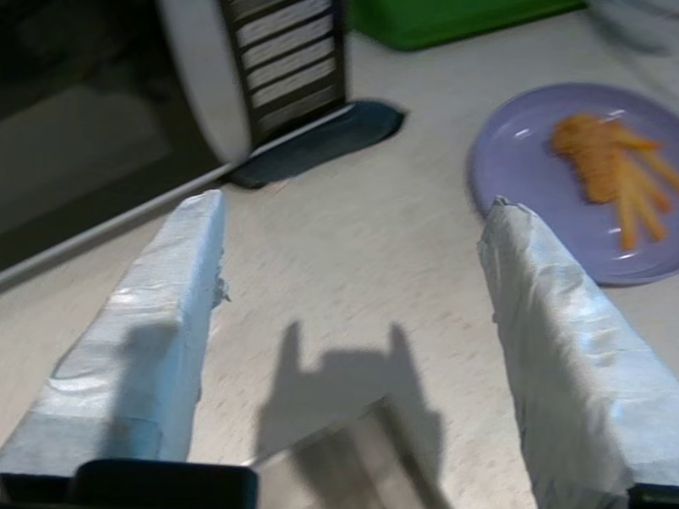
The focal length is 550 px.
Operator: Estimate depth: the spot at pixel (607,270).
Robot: 0.434 m
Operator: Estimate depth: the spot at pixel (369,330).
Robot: 0.412 m
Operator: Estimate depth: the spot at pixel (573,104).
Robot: 0.495 m
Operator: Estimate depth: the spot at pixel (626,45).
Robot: 0.545 m
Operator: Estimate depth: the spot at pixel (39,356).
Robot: 0.407 m
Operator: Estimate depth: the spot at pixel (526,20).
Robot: 0.560 m
